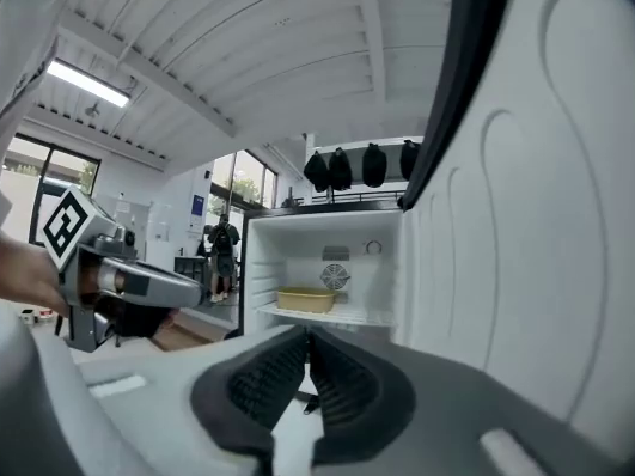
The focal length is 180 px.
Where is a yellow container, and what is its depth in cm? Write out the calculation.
Position in the image: (305, 300)
Edge pixels: (278, 297), (334, 302)
Size in the image = √((334 − 278)² + (302 − 297)²) = 56 px
Real size ≈ 15.4 cm
Distance = focal length × real size / size in the image = 180 × 15.4 / 56 = 49.5 cm
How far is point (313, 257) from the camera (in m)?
0.608
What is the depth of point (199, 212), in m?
3.835
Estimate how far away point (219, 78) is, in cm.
146.7
